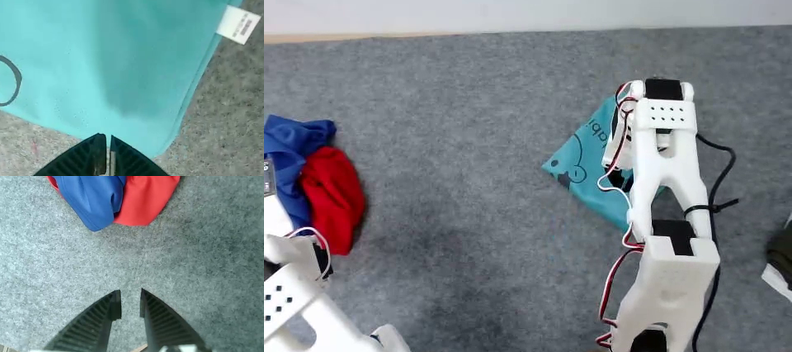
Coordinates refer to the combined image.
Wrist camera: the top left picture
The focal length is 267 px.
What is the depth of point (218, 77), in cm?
16.7
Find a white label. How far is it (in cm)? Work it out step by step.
Position in the image: (239, 24)
Opposite edges: (222, 18), (252, 31)
Span in pixels = sqrt((252 - 222)^2 + (31 - 18)^2) = 33 px
Physical span: about 1.7 cm
Distance = focal length * physical span / span in pixels = 267 * 1.7 / 33 = 13.8 cm
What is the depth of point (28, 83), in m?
0.168
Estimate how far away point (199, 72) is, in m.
0.164
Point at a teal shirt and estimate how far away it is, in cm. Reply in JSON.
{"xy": [95, 45], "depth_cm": 15.4}
